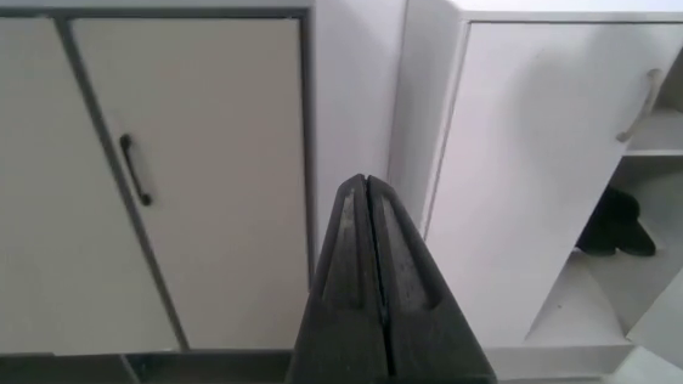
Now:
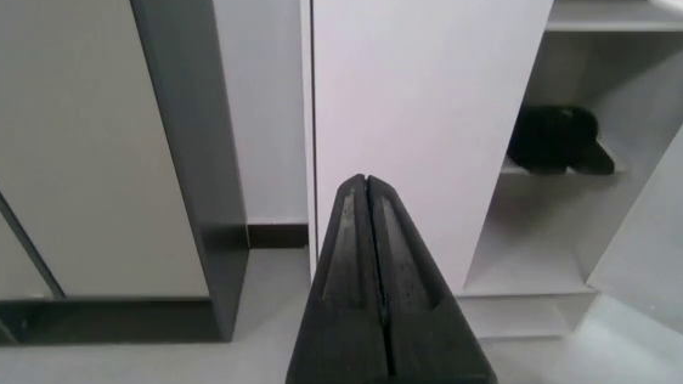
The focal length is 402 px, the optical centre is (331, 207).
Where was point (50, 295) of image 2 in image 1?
[177, 349]
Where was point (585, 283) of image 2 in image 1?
[625, 337]
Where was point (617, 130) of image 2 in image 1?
[657, 214]
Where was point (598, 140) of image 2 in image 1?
[639, 220]
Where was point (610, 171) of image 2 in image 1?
[652, 252]
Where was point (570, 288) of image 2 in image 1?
[613, 341]
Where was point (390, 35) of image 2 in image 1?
[500, 177]
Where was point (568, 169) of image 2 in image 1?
[617, 250]
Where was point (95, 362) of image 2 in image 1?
out of view
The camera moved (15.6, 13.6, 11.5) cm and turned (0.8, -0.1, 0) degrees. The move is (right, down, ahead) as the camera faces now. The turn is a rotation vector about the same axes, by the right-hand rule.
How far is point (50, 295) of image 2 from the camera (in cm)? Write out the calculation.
Same point in image 1: (177, 349)
Lens distortion: small
Corrected for the turn = (177, 349) rotated by (-0.8, 0.1, 0) degrees = (177, 355)
Shift in x = 177 - 50 = 127 px
Pixels from centre = 177 - 331 = -154 px
Depth = (focal length * move right - pixels from centre * move ahead) / shift = (402 * 15.6 - (-154) * 11.5) / 127 = (6271.2 - (-1771)) / 127 = 8042.2 / 127 = 63.3 cm
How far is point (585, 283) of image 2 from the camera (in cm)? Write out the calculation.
Same point in image 1: (625, 337)
Lens distortion: small
Corrected for the turn = (625, 337) rotated by (-0.8, 0.1, 0) degrees = (627, 343)
Shift in y = 343 - 283 = 60 px
Pixels from centre = 343 - 207 = 136 px
Depth = (focal length * move down - pixels from centre * move ahead) / shift = (402 * 13.6 - 136 * 11.5) / 60 = (5467.2 - 1564) / 60 = 3903.2 / 60 = 65.1 cm
